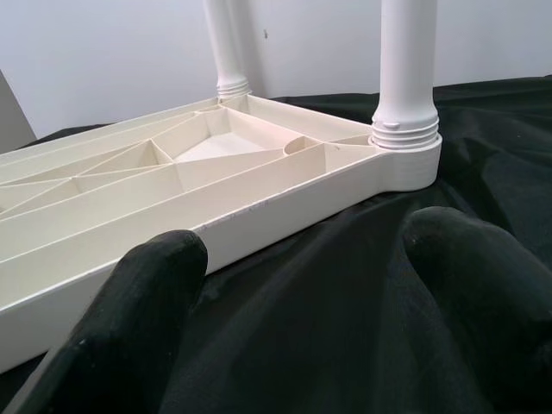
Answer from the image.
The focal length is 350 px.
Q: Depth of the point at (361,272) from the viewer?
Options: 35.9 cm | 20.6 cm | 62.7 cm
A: 20.6 cm
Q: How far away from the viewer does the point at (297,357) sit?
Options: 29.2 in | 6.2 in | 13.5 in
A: 6.2 in
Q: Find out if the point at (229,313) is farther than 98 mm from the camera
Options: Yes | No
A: Yes
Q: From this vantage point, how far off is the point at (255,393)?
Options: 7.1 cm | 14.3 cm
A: 14.3 cm
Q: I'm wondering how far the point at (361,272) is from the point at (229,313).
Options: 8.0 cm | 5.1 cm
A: 8.0 cm
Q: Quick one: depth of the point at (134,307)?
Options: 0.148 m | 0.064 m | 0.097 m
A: 0.064 m
